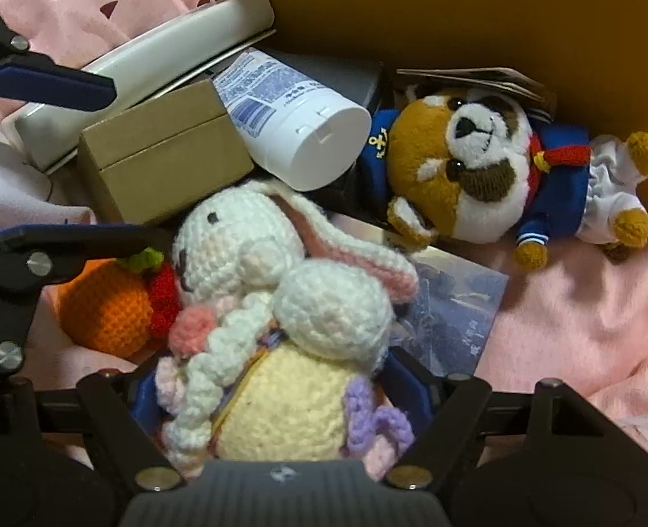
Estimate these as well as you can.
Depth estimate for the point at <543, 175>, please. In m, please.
0.154 metres.

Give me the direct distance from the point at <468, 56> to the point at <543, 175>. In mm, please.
69 millimetres.

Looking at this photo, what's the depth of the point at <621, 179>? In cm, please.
14.1 centimetres.

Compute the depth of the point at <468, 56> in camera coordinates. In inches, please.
7.0 inches.

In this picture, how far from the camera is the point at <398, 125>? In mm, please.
171 millimetres.

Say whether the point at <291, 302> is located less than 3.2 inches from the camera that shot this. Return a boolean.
False

